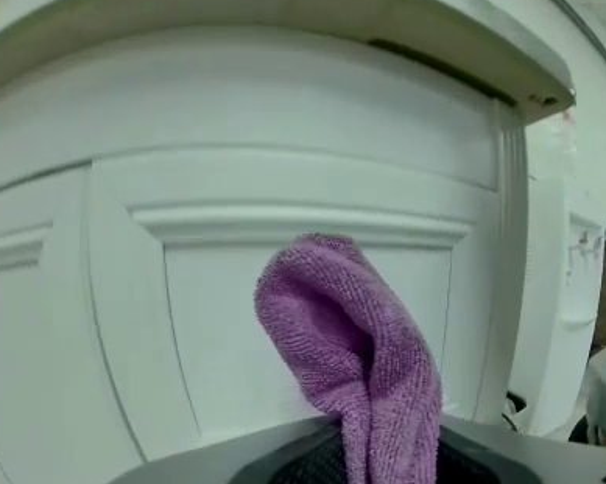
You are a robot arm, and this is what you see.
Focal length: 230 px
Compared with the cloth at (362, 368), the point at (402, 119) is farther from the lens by 8 centimetres.
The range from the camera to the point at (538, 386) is 34 centimetres.
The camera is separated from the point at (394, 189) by 15 centimetres.
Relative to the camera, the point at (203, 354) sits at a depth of 14 centimetres.
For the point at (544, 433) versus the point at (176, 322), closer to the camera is the point at (176, 322).
